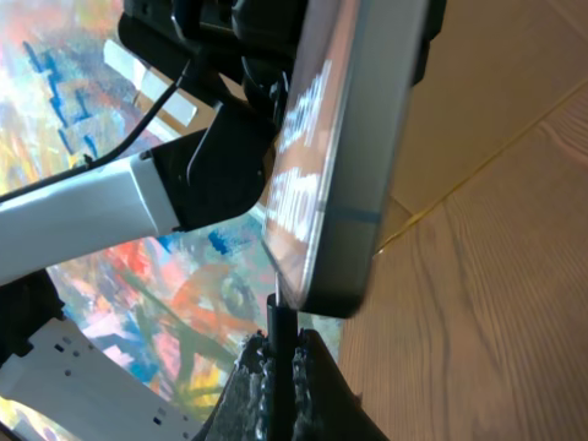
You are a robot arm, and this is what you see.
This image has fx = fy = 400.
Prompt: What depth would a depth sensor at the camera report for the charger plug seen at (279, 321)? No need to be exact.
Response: 87 millimeters

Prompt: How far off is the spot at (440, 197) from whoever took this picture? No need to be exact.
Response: 778 millimeters

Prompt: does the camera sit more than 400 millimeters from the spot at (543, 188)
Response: yes

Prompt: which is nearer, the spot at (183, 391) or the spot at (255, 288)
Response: the spot at (255, 288)

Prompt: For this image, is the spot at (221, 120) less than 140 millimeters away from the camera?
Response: no

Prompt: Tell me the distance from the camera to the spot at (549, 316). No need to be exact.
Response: 389 millimeters

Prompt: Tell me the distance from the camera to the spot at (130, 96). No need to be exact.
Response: 837 millimeters

